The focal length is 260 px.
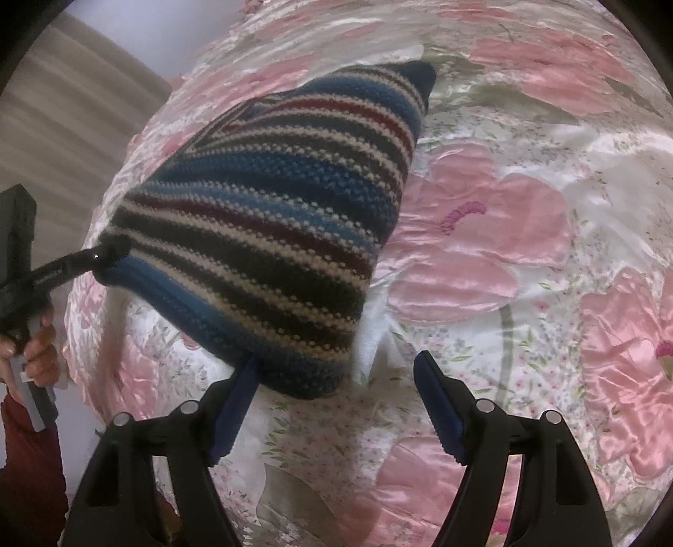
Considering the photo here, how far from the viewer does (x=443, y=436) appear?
74mm

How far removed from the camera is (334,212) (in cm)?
12.8

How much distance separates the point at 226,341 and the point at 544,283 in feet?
0.68

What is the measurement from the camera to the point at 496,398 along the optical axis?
0.13 metres

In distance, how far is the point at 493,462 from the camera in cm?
4.7

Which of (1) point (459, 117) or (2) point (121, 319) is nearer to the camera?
(1) point (459, 117)

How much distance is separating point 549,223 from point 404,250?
0.406 feet

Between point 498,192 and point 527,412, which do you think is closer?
point 527,412

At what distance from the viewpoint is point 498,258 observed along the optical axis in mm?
156

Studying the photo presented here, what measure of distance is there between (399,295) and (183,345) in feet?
0.71

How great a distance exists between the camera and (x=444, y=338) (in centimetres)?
15.3

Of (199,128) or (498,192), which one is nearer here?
(498,192)

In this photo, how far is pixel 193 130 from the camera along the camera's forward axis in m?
0.35

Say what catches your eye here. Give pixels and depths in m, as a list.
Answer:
- satin bedspread (505, 253): 0.156 m

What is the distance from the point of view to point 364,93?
0.14 meters

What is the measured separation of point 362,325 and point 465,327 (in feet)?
0.23

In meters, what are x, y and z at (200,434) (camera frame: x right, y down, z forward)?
(-0.043, 0.046, 0.063)

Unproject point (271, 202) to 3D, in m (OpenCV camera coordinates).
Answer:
(-0.034, -0.045, 0.130)
